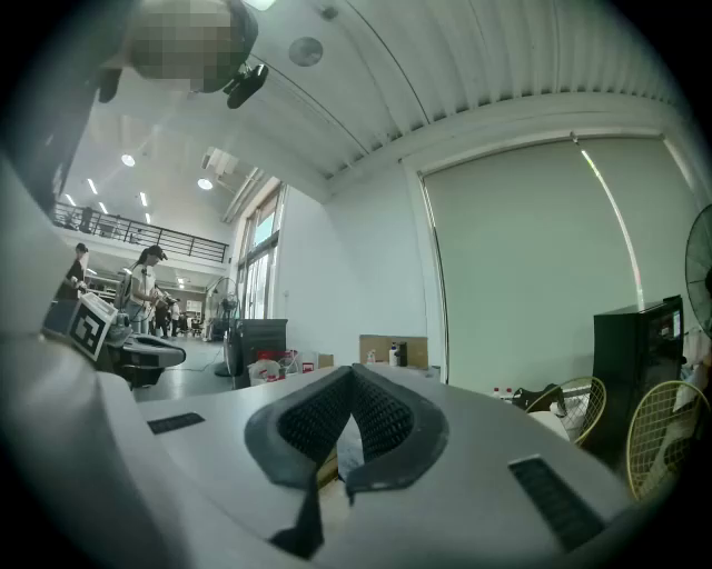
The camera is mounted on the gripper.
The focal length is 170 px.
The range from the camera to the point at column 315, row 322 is 205.5 cm.
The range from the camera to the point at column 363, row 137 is 155.4 cm.
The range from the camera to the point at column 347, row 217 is 198.9 cm.
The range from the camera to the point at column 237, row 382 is 148.3 cm.
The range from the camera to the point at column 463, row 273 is 126.8 cm.
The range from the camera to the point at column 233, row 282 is 550.8 cm.
